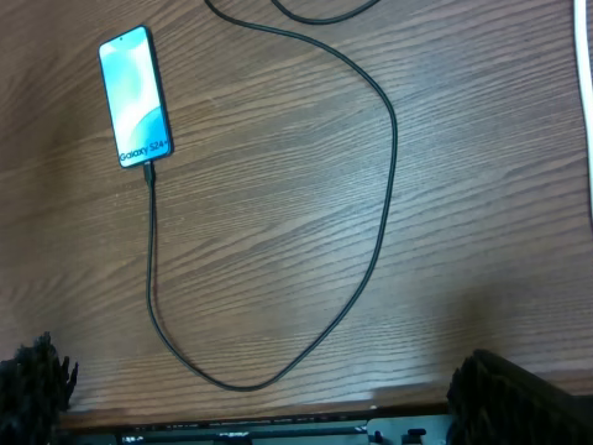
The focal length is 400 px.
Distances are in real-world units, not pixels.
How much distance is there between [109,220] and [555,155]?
483mm

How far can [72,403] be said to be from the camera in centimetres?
52.7

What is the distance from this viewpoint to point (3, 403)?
0.068 meters

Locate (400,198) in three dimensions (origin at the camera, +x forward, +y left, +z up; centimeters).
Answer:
(39.5, -10.0, 2.3)

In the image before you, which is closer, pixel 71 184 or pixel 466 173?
pixel 466 173

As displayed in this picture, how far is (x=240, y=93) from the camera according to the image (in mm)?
436

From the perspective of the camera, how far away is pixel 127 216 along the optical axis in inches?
19.11

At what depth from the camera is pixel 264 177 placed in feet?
1.421

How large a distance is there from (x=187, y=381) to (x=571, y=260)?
1.361 ft

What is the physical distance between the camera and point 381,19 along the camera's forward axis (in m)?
0.392

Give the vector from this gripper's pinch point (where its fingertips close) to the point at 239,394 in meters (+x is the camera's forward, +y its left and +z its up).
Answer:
(0.358, 0.060, -0.162)

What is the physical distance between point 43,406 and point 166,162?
41.4 centimetres

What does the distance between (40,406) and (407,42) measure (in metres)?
0.404

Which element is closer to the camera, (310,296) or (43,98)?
(310,296)

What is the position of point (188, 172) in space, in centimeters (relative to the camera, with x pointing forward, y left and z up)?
(45.9, 12.6, 5.8)

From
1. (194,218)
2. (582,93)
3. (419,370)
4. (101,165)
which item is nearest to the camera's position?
(582,93)

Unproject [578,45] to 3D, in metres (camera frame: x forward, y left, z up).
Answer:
(0.345, -0.234, 0.147)

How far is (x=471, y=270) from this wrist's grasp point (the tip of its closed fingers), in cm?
33.0

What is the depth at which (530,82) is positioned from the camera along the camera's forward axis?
360 mm

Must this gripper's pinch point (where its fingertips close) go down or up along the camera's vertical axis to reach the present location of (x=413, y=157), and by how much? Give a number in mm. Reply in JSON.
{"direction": "up", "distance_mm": 96}

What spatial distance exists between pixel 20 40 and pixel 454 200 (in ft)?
1.947

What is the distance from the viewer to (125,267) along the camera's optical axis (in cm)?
49.0

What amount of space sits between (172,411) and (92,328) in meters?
0.152

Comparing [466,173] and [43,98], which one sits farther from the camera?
[43,98]

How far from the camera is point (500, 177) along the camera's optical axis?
370mm

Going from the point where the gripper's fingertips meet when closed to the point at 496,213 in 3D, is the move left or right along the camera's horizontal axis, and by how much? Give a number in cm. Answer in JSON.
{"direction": "right", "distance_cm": 18.5}

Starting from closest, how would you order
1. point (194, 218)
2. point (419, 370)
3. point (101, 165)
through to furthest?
point (419, 370) < point (194, 218) < point (101, 165)
